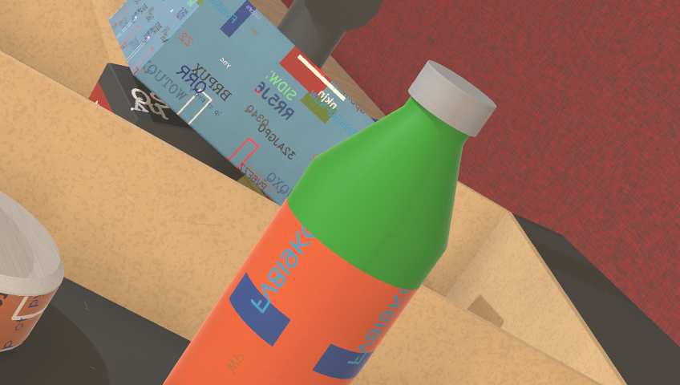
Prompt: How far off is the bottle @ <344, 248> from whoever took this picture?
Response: 0.479 meters

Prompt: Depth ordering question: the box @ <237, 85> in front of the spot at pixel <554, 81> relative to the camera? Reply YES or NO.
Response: YES

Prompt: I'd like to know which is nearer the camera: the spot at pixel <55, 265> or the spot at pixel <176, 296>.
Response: The spot at pixel <55, 265>

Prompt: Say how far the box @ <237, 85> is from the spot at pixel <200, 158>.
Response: 0.074 meters

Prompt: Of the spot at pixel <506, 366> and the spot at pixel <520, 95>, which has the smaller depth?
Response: The spot at pixel <506, 366>

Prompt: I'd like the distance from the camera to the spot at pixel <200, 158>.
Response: 0.678 meters

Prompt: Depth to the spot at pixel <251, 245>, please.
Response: 0.604 meters

